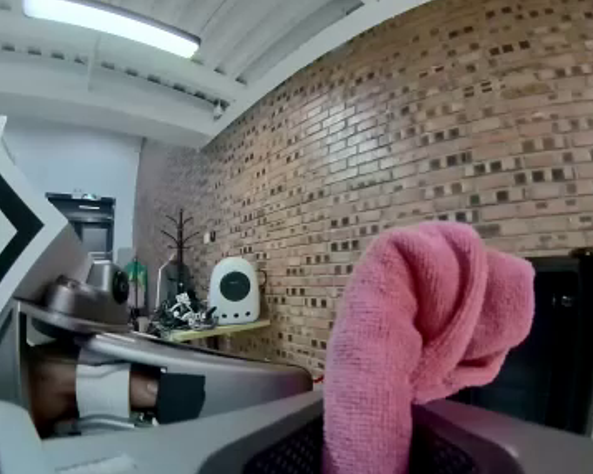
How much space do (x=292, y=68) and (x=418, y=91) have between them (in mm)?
1164

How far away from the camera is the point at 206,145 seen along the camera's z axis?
2.994 metres

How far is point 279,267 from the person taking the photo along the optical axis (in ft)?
5.458

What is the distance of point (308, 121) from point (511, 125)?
3.814 ft

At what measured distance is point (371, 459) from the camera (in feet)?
0.172

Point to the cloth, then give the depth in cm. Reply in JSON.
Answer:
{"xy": [409, 355], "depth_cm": 6.5}

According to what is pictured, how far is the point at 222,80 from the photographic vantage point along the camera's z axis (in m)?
2.465

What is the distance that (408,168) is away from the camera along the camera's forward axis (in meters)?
1.008

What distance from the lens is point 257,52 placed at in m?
2.124

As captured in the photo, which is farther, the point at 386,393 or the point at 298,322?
the point at 298,322

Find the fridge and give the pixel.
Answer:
(564, 338)

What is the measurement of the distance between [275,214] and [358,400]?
5.539ft

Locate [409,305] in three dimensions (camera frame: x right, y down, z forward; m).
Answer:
(0.035, 0.021, 0.070)

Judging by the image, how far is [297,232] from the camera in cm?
154.3

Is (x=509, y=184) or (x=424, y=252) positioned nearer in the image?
(x=424, y=252)

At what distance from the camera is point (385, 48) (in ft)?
3.823

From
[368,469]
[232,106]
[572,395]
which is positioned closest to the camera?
[368,469]

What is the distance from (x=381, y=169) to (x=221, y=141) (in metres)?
2.028

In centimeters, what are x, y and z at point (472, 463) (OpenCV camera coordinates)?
(4.2, 5.9, 3.8)
